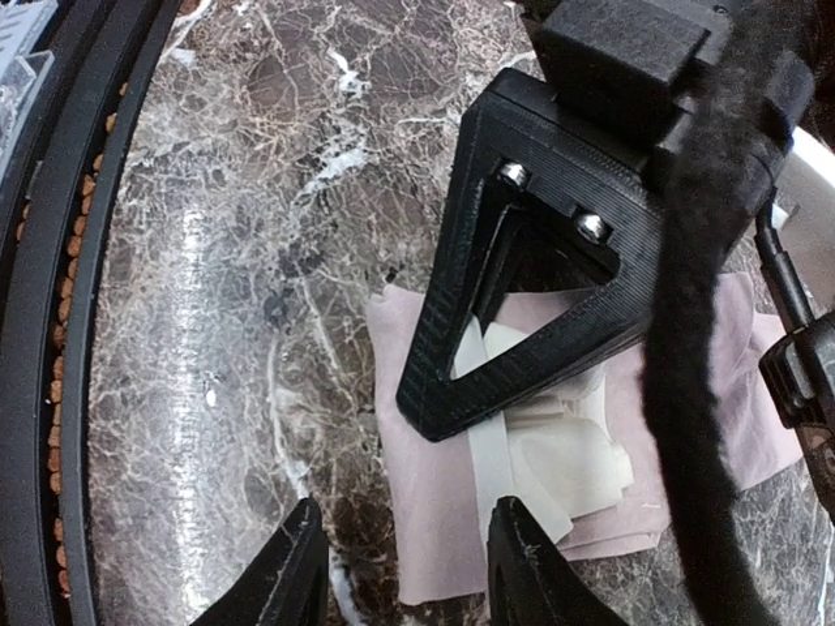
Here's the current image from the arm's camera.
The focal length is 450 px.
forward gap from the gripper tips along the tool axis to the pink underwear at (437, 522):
1.0 cm
